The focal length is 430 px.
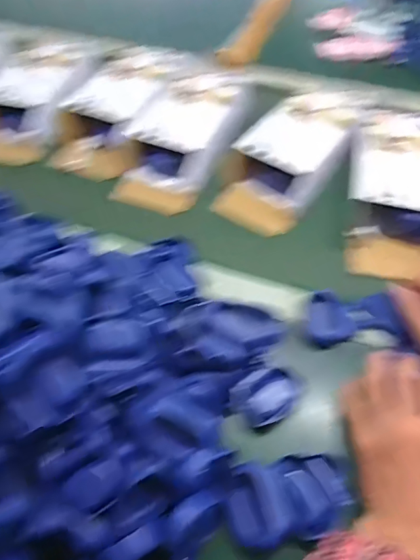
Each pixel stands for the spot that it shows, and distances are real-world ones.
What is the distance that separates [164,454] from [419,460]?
19.2 centimetres

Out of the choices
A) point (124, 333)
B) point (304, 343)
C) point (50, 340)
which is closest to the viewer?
point (50, 340)

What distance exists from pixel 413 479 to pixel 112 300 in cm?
27.8

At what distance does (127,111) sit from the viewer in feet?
1.95

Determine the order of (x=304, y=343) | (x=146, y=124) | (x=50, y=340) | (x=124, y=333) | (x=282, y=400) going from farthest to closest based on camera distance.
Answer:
(x=146, y=124)
(x=304, y=343)
(x=282, y=400)
(x=124, y=333)
(x=50, y=340)

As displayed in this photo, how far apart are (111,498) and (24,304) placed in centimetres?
16.1

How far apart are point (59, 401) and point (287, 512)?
0.19 m

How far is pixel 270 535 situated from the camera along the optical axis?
0.33 meters

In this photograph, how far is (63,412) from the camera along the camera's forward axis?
0.32 m

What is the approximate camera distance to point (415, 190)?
1.645 ft

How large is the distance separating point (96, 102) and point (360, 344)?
1.524 ft

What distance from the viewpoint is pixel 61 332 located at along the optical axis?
1.100 feet

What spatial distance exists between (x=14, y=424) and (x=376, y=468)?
0.926ft

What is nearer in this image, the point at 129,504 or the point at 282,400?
the point at 129,504

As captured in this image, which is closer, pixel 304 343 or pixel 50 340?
pixel 50 340

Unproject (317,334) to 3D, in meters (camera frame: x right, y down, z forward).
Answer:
(0.110, 0.056, 0.442)

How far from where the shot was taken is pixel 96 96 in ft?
1.97

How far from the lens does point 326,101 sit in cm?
59.5

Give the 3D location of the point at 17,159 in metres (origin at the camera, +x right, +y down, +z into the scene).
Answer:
(-0.277, -0.174, 0.621)

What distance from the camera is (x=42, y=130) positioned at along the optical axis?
0.61 meters

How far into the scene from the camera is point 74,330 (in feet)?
1.12

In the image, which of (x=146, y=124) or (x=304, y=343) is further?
(x=146, y=124)

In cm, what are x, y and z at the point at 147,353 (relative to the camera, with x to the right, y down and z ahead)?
(-5.3, 6.2, 36.5)
